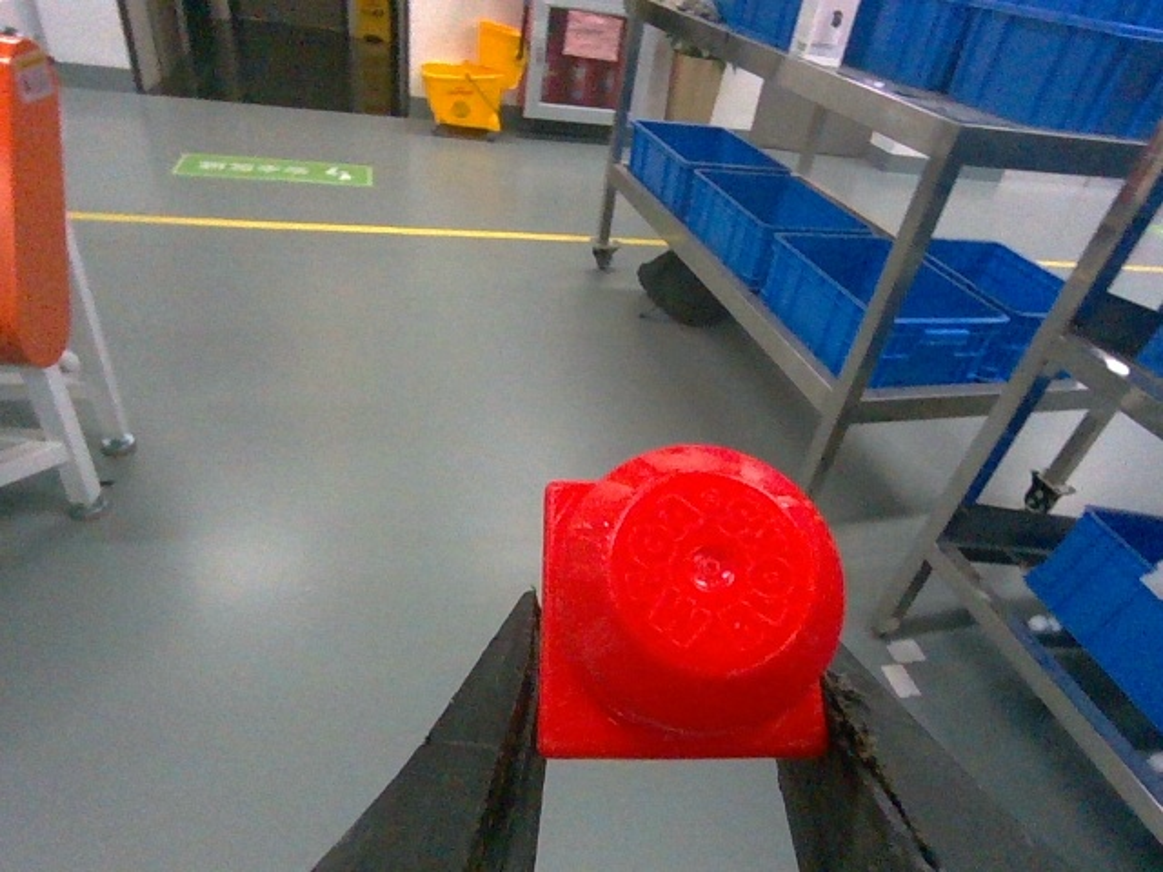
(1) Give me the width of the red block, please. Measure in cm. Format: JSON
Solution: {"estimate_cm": 3.2}
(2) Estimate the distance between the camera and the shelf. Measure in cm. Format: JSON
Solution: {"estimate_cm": 130.2}
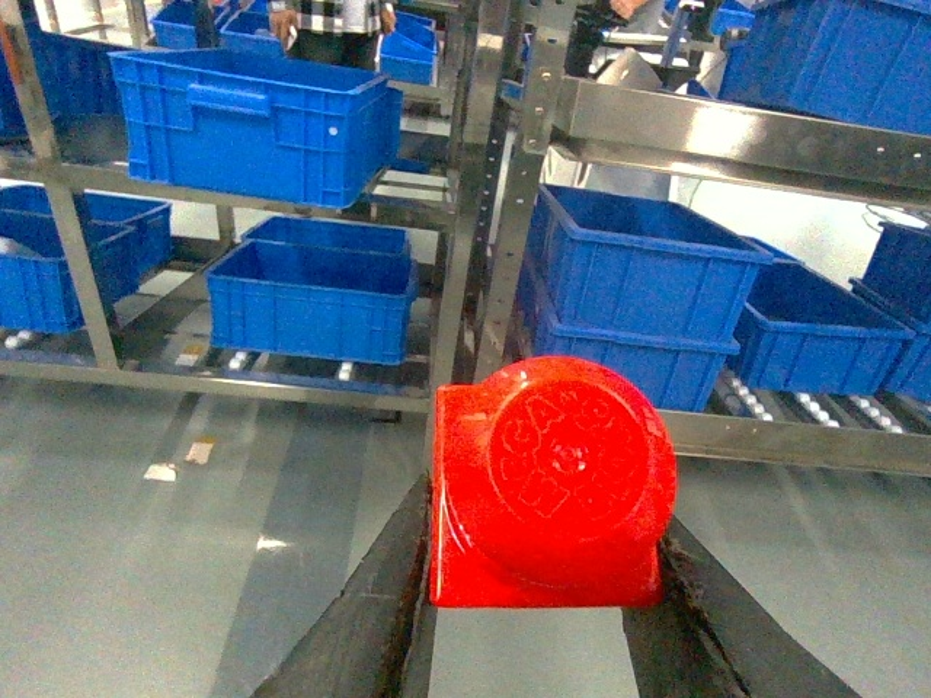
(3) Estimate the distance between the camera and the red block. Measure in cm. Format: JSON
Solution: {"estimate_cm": 6.8}
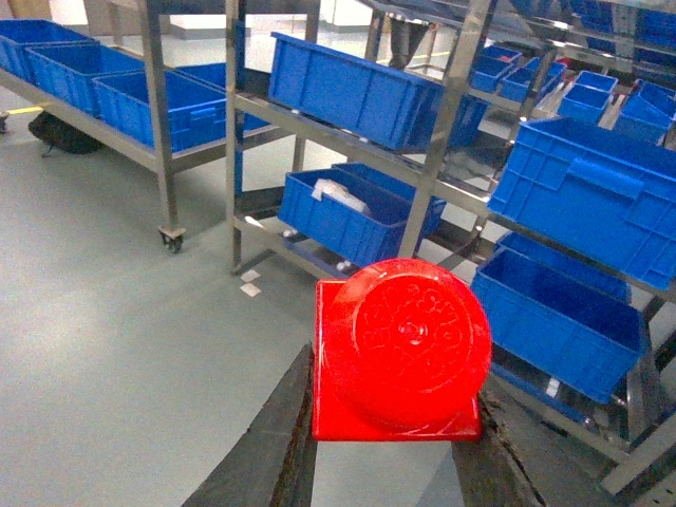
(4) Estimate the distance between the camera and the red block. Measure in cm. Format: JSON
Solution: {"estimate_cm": 7.1}
